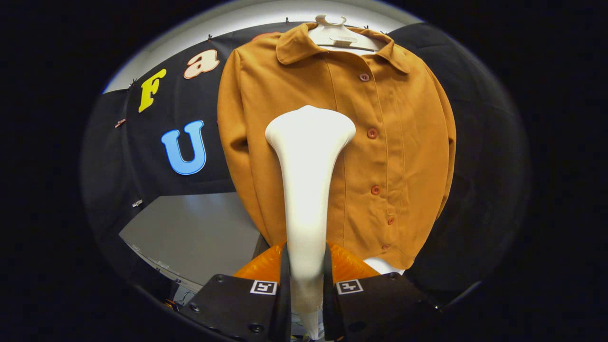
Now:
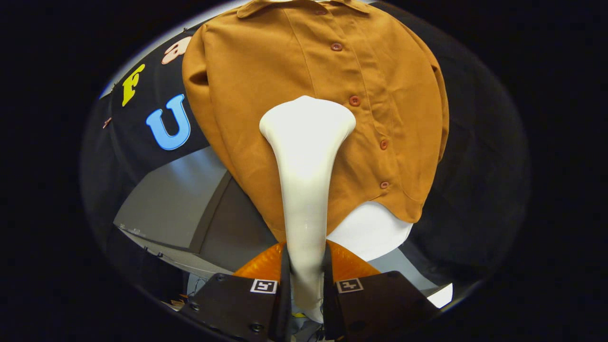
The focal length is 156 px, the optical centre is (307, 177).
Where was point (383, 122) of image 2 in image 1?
[393, 204]
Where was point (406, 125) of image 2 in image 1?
[411, 203]
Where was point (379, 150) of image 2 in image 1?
[386, 225]
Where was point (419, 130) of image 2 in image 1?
[422, 206]
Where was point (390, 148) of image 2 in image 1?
[395, 223]
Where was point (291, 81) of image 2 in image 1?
hidden
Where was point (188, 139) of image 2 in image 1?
[203, 168]
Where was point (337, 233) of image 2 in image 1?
hidden
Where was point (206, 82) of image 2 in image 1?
[246, 152]
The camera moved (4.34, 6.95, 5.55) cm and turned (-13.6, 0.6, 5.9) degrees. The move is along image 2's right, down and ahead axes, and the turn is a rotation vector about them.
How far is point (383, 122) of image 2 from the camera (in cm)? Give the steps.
Same point in image 1: (393, 204)
Lens distortion: too large to triangulate
Estimated depth: about 18.9 cm
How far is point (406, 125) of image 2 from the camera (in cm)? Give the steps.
Same point in image 1: (411, 203)
Lens distortion: too large to triangulate
Estimated depth: about 19.1 cm
